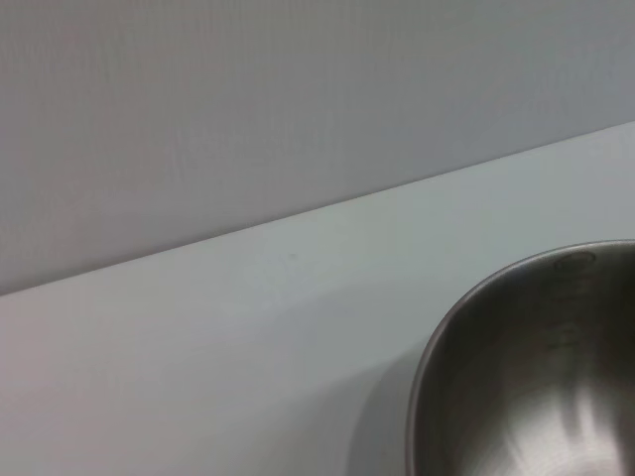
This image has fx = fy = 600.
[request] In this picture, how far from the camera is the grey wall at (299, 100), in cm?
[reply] The camera is 37.5 centimetres from the grey wall at (299, 100).
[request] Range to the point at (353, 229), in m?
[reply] It's about 0.425 metres away.
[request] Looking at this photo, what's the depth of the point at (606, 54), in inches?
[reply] Approximately 17.6 inches.
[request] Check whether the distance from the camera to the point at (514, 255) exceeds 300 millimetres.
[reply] Yes.
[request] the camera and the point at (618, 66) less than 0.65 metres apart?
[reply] Yes.
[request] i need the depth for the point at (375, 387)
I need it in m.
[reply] 0.329 metres from the camera.
